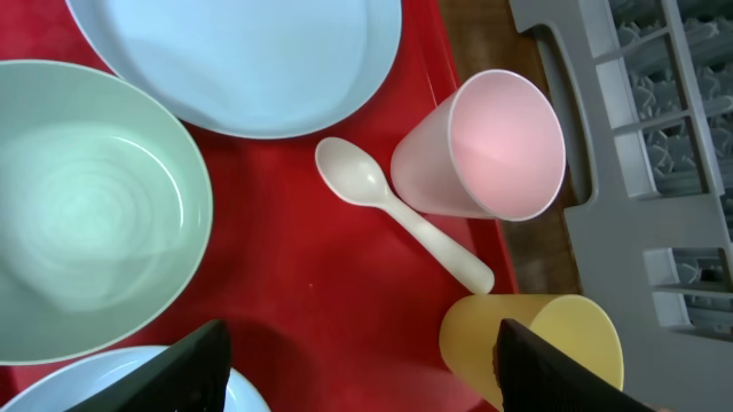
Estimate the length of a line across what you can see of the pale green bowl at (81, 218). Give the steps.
Actual span ~ 11.5 cm
Edges: (106, 74), (106, 347)
Span in the image = 347 - 74 = 273 px
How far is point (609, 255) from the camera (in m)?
0.276
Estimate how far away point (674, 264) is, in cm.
24.4
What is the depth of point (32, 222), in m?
0.178
